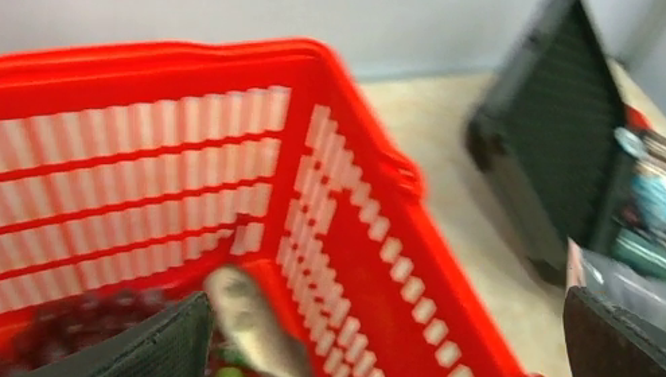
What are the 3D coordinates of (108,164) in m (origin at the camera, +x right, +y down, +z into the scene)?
(-0.157, -0.016, 0.428)

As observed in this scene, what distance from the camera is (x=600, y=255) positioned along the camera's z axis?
596 mm

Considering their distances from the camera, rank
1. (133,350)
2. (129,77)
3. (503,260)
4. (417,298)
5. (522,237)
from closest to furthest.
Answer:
(133,350), (417,298), (129,77), (522,237), (503,260)

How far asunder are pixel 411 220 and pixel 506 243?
1.140 ft

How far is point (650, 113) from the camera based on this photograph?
889 mm

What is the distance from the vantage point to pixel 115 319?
0.445m

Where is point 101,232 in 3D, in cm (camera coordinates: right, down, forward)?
(-17.9, 3.5, 47.0)

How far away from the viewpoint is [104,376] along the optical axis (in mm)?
93

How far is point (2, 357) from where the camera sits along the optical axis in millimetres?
450

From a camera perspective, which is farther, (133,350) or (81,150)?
(81,150)

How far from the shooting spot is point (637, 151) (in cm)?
71.8

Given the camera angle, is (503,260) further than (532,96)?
Yes

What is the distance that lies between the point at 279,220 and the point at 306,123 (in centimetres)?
11.5

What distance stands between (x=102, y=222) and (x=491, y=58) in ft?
2.137

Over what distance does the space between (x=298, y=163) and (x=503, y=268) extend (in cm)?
28.9

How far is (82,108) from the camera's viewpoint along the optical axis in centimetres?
38.7

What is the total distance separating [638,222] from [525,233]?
17.8cm

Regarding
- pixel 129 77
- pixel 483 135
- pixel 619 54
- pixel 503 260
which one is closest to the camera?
pixel 129 77

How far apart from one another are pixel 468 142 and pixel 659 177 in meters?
0.319

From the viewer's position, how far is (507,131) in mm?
530

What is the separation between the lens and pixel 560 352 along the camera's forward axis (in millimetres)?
577

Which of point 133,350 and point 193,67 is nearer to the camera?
point 133,350

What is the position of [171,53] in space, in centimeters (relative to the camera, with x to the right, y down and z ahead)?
(-10.2, -8.6, 39.2)
